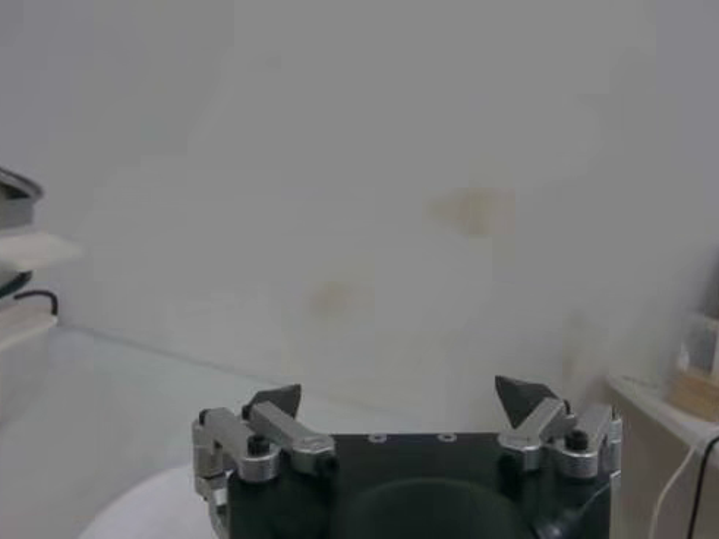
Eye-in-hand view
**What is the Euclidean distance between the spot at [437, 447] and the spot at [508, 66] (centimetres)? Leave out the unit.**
55.9

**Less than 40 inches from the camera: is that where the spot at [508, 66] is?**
yes

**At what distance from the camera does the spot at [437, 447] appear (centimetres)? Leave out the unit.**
15.6

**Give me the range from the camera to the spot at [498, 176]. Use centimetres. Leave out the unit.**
62.0

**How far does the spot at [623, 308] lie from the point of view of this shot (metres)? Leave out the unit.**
0.655

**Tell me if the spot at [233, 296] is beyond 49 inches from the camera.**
no

